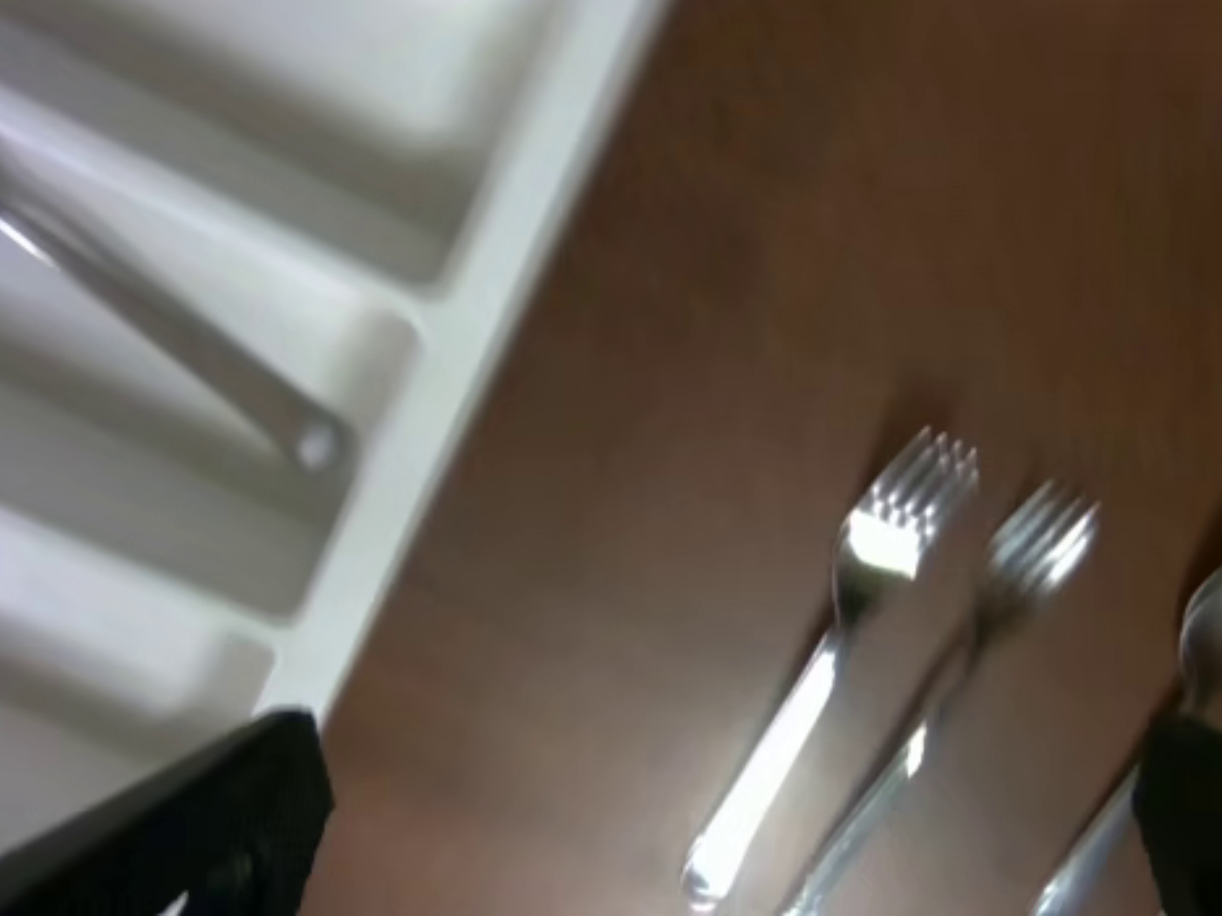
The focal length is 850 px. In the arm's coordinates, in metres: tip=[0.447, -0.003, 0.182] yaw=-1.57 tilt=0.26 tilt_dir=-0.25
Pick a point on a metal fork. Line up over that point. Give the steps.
Metal fork: pixel (925, 485)
Going straight down, the gripper lands at: (688, 447)
Gap right in the image ≈ 0.079 m
Gap up in the image ≈ -0.013 m
Image right, in the arm's axes = (cos(yaw), sin(yaw)) = (cos(-1.57), sin(-1.57)) = (0.001, -1.000)
Image up, in the arm's axes = (-sin(yaw), cos(yaw)) = (1.000, 0.001)
Move = gap right × image right + gap up × image up = 0.079 × (0.001, -1.000) + (-0.013) × (1.000, 0.001) = (-0.013, -0.079) m
Goal = tip + move = (0.447, -0.003) + (-0.013, -0.079) = (0.434, -0.082) m
Distance to move = √((-0.013)² + (-0.079)²) = 0.080 m
Already lined up (within 0.02 m)? 0.080 ≥ 0.02, so no
